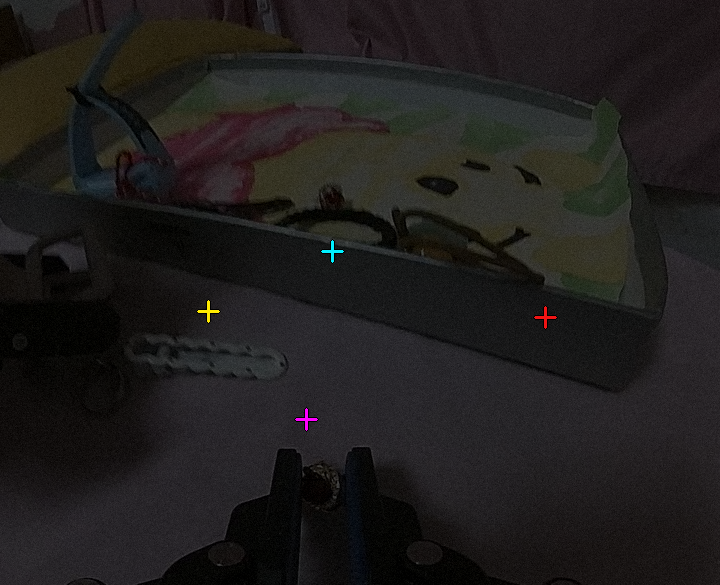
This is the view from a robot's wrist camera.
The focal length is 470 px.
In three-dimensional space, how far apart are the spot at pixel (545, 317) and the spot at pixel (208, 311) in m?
0.125 m
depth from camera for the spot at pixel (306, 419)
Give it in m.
0.145 m
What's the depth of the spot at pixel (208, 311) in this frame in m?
0.179 m
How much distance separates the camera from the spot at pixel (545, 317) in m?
0.141 m
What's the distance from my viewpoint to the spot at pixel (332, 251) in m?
0.153 m
